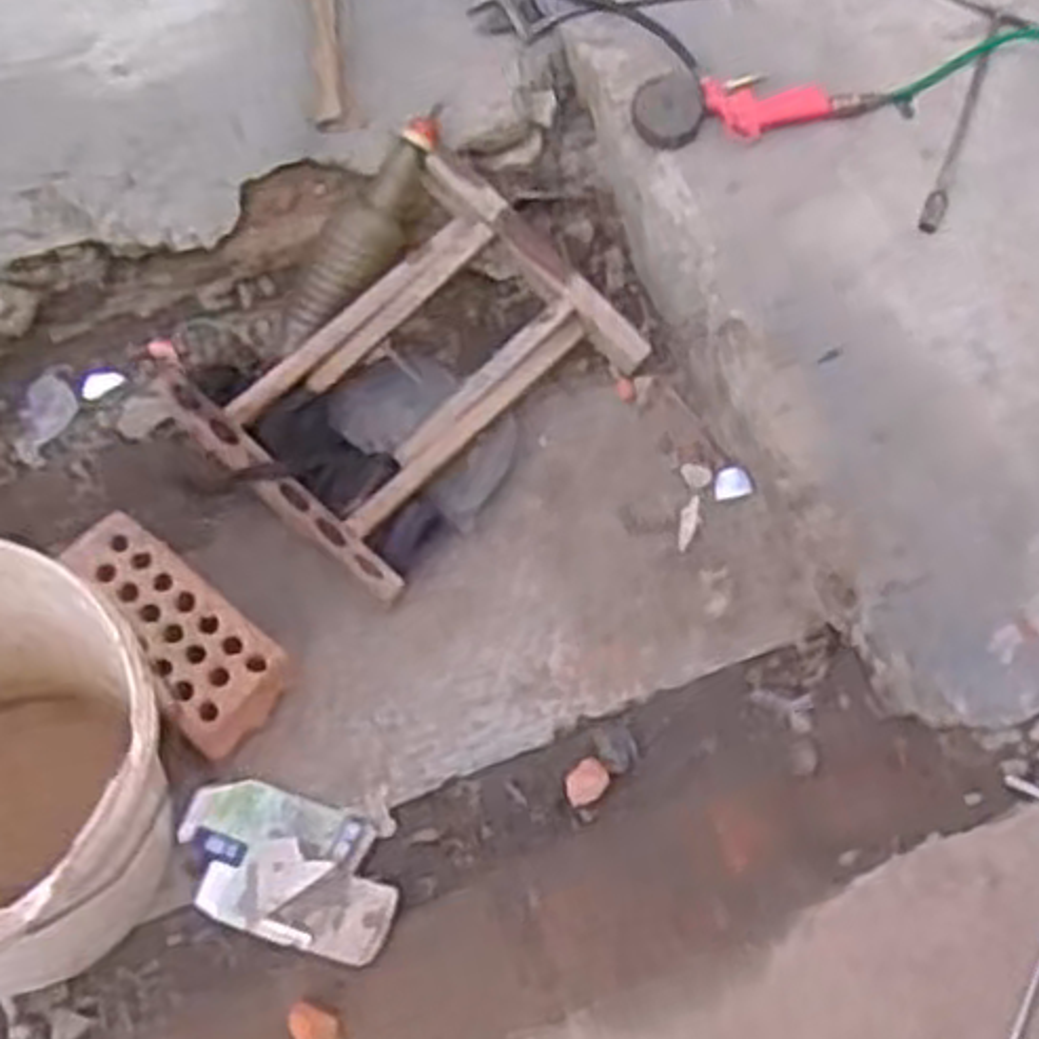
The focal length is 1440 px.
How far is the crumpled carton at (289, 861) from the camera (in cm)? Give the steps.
Endpoints: (178, 830), (399, 908)
Physical size ≈ 21.7 cm
Apparent size = √((399 - 178)² + (908 - 830)²) = 234 px
Depth = focal length × physical size / apparent size = 1440 × 21.7 / 234 = 133.5 cm
